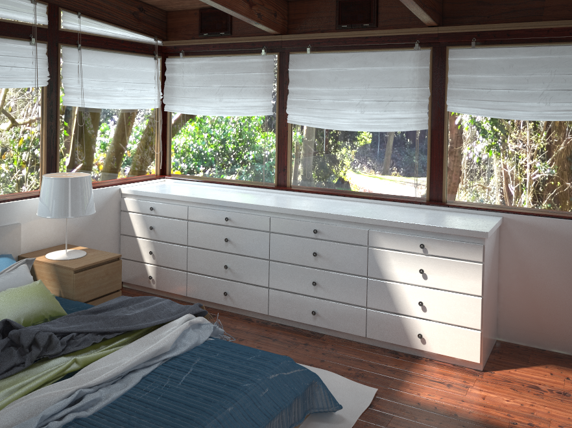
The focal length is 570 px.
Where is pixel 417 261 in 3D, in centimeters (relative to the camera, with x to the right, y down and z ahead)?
(86, 30, 380)

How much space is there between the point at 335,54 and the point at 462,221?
5.55ft

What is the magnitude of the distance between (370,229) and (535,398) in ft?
4.42

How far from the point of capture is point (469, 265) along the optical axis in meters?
3.64

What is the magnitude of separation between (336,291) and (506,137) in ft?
5.42

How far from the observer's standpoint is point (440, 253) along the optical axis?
3.72 m

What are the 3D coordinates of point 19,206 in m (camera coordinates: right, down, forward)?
(-1.95, -0.06, 4.17)

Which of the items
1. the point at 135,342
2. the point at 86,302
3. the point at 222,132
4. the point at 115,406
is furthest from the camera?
the point at 222,132

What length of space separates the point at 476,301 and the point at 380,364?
73cm

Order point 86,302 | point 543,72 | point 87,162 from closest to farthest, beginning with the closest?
1. point 543,72
2. point 86,302
3. point 87,162

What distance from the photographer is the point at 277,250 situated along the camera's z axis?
432cm

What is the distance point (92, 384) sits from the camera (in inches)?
105

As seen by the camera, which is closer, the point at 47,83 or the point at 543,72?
the point at 543,72

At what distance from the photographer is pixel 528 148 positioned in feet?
13.2

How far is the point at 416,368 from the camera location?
12.4ft

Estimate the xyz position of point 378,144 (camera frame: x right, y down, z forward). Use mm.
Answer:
(747, -558, 4546)

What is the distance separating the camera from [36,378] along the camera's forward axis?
2724mm

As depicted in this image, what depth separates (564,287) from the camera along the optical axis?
13.0 feet

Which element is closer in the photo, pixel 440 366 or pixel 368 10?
pixel 440 366

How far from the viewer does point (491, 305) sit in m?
3.93

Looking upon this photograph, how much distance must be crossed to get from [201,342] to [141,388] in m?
0.54

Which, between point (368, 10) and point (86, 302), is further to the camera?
point (368, 10)

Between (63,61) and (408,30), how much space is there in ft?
9.03
